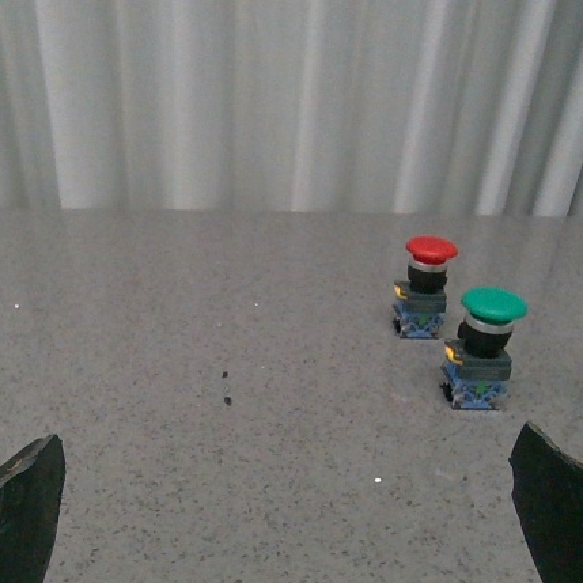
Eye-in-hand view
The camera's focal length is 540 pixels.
What's the remaining forward stroke to the green button at (x=491, y=305)?
Answer: about 8.5 inches
left/right distance from the fingertips to the green button at (x=491, y=305)
Answer: 5.9 inches right
